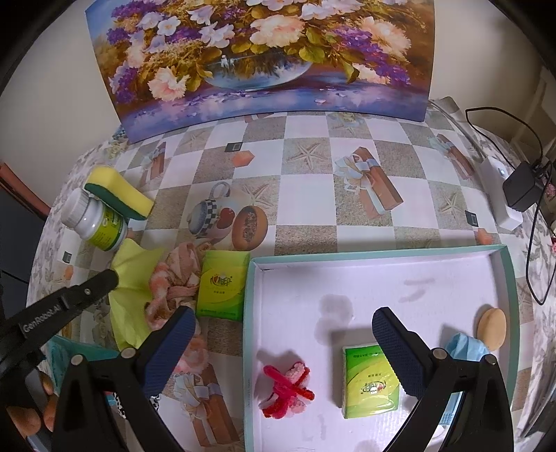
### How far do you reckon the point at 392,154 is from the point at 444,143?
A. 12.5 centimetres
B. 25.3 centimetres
A

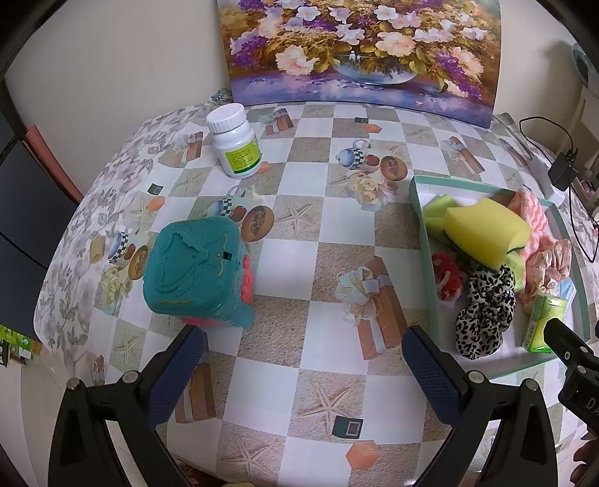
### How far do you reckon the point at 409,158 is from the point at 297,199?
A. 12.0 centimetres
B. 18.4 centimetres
B

